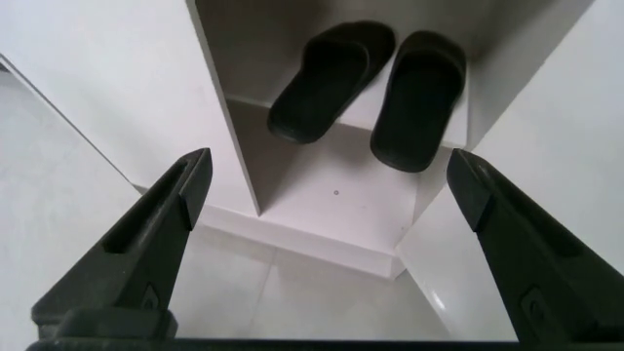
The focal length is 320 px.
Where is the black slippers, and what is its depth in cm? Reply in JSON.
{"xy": [419, 97], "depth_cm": 38.3}
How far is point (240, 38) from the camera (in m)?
0.48
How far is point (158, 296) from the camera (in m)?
0.08
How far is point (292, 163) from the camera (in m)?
0.62
